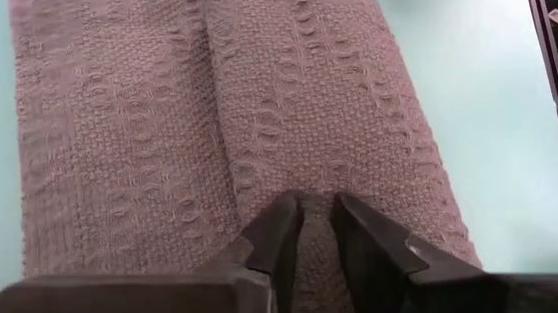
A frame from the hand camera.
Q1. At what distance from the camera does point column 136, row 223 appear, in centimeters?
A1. 11.8 centimeters

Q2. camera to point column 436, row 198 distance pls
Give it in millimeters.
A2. 108 millimeters

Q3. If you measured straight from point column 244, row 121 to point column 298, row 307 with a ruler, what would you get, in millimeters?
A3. 65 millimeters

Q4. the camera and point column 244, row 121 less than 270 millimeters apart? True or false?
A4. true

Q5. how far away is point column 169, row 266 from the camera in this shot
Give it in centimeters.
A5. 11.4 centimeters

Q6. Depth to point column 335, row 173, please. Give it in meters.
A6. 0.112 meters

